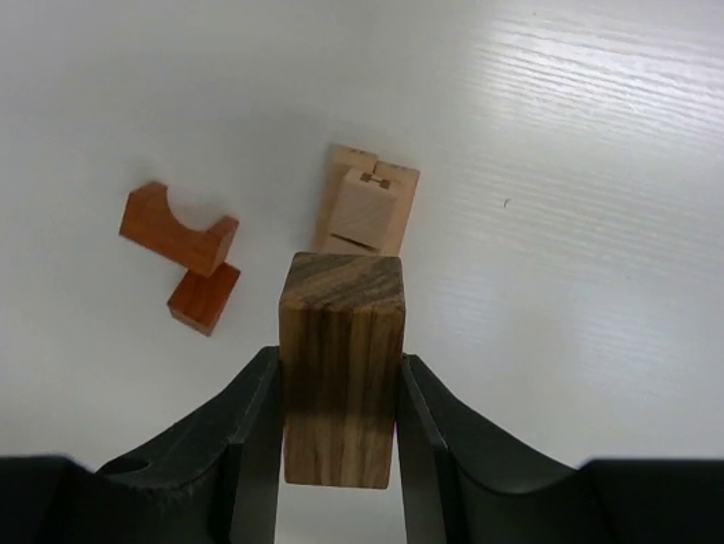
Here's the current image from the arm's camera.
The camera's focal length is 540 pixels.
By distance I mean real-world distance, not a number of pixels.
So how far is the spot at x=74, y=157 from the spot at x=165, y=278? -> 9.4 cm.
Give the depth of the spot at x=276, y=10 relative to the camera. -> 28.5 cm.
distance from camera to the spot at x=625, y=271? -> 31.1 cm.
Determine whether the spot at x=715, y=96 is positioned at a distance of less than 11 cm from the camera. True or false? -> False.
How far away does the spot at x=165, y=278 sit from the point where this was shot? -> 35.9 cm.
How far away from the viewer does the spot at x=74, y=157 sit? -> 33.4 cm.
